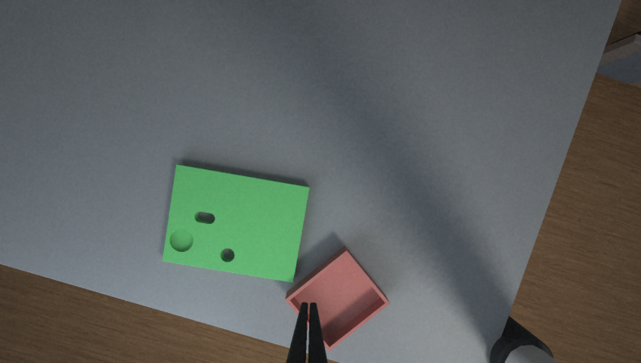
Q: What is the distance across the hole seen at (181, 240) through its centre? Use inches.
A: 1.4 inches
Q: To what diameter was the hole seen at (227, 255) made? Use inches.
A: 0.8 inches
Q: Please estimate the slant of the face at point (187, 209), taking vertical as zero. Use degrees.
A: 90 deg
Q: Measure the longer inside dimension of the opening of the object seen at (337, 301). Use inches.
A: 4.2 inches
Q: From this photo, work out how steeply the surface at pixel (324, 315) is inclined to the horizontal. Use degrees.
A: 0 deg
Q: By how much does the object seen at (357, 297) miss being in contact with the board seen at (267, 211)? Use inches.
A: 0.3 inches
